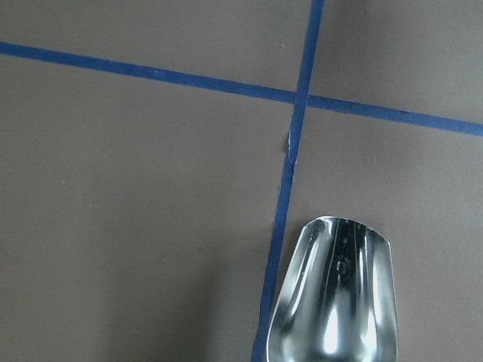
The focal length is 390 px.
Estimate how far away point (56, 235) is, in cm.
32.3
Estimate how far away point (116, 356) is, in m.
0.323
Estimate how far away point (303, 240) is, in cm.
31.1
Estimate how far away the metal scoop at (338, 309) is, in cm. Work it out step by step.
Real size ≈ 9.5 cm
Endpoints: (274, 309), (395, 309)
Size in the image = 395 − 274 = 121 px
Distance from the camera = focal length × real size / size in the image = 390 × 9.5 / 121 = 30.6 cm
